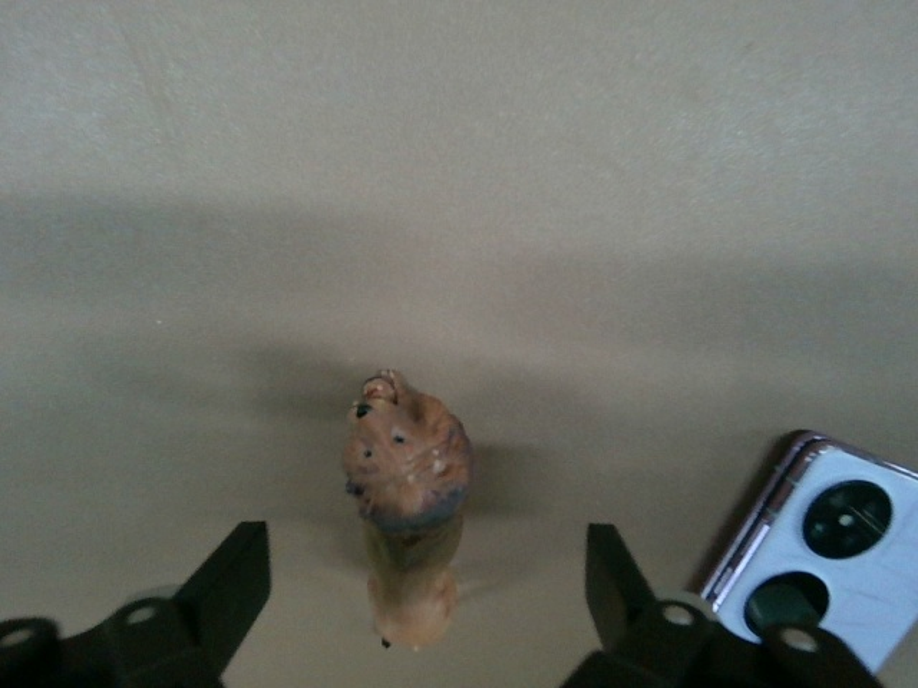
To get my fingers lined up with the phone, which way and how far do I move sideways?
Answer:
Roughly 138 millimeters right for the phone.
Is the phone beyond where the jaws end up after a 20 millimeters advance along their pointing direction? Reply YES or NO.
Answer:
YES
